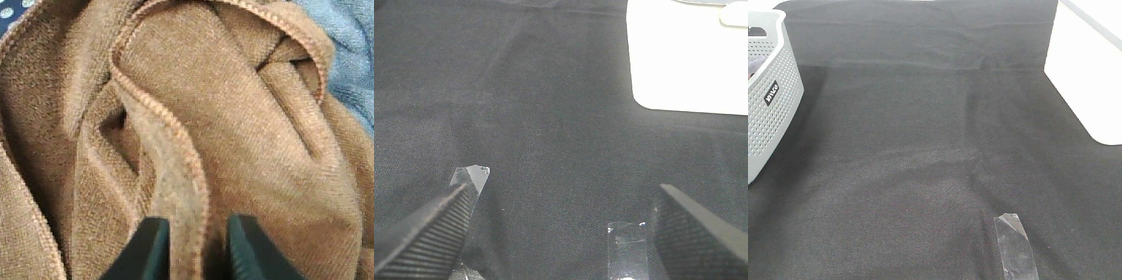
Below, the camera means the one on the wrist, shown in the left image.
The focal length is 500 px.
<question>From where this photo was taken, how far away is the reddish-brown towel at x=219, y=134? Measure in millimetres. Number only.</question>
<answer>172</answer>
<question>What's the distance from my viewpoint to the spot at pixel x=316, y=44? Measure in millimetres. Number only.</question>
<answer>169</answer>
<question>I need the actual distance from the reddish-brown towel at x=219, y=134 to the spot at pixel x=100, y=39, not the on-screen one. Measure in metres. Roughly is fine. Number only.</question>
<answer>0.07</answer>
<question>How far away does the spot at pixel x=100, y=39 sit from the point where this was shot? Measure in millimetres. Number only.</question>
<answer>200</answer>
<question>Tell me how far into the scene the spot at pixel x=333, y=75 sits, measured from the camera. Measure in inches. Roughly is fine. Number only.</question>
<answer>10</answer>
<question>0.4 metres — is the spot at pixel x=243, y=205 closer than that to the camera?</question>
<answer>Yes</answer>
